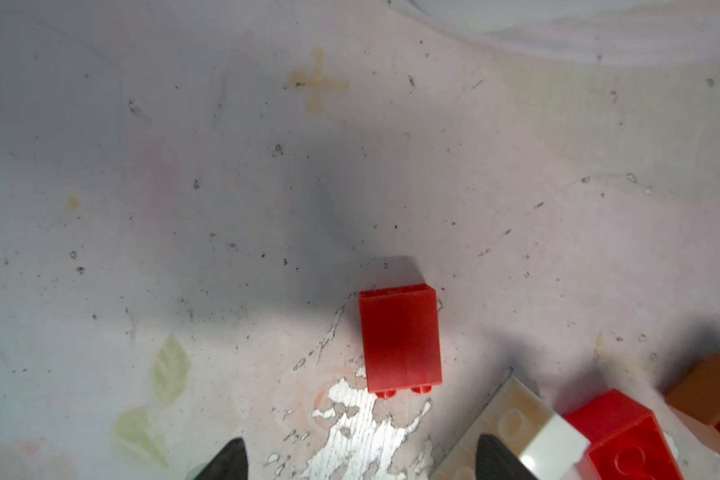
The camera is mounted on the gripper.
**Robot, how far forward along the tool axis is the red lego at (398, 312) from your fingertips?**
approximately 0.044 metres

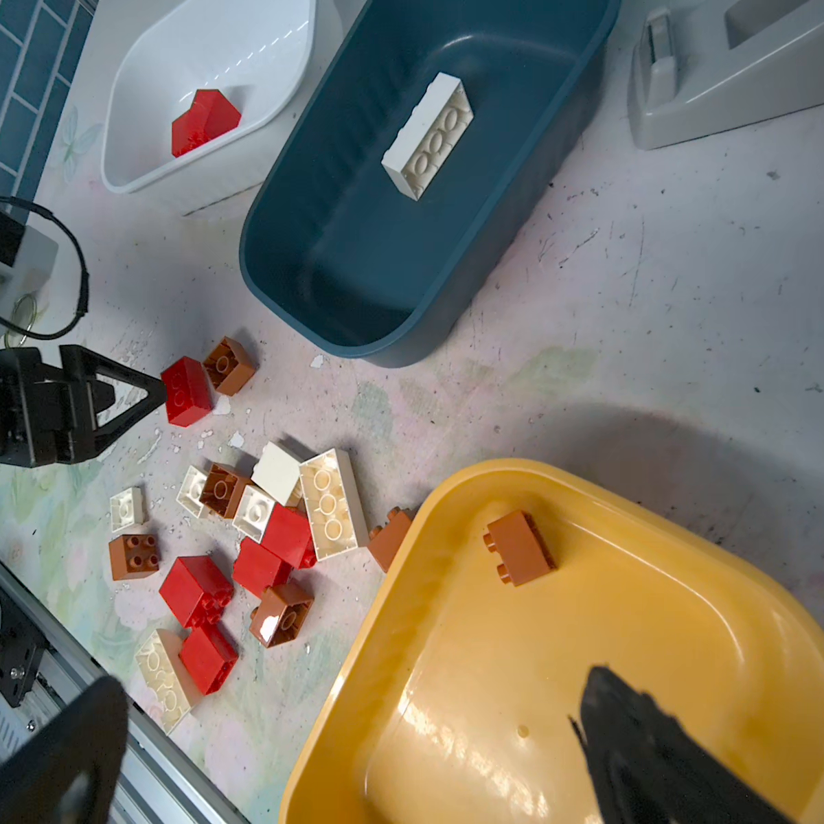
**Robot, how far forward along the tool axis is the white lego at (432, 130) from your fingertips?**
approximately 0.301 metres

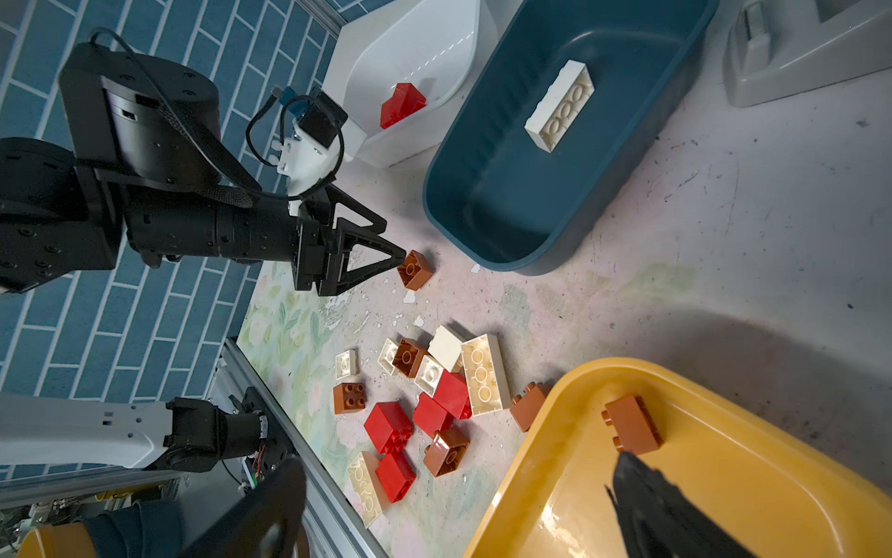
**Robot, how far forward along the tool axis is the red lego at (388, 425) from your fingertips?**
approximately 0.175 metres

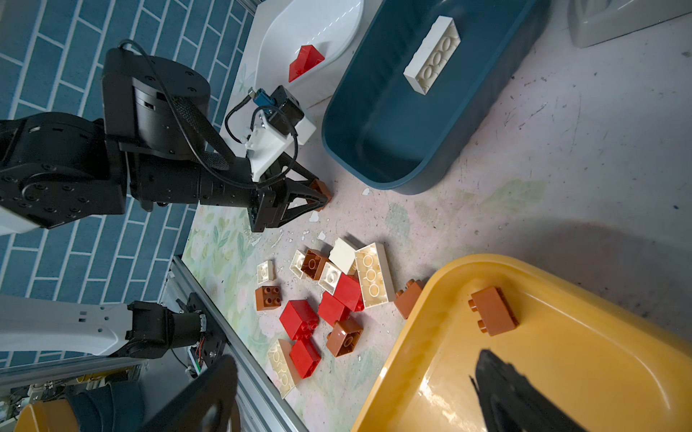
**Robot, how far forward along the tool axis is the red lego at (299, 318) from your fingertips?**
approximately 0.174 metres

